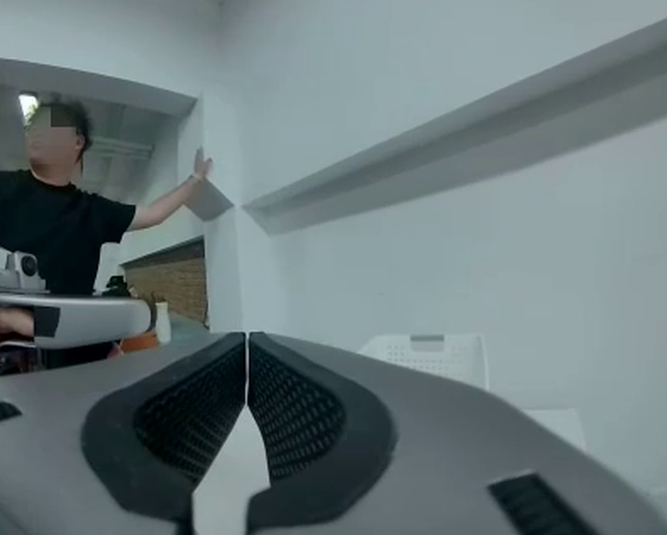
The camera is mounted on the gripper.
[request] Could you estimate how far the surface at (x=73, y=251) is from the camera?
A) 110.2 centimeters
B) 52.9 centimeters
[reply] B
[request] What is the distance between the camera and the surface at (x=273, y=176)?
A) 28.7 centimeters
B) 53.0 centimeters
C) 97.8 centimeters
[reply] C
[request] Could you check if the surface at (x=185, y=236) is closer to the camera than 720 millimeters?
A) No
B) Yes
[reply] A
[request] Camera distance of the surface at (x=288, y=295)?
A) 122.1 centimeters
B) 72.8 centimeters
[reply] A
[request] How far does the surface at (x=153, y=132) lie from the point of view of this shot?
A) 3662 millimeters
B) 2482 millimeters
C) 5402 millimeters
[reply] B
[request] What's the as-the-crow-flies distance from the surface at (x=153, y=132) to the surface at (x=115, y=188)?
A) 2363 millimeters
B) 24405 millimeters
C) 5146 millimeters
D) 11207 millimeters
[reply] A
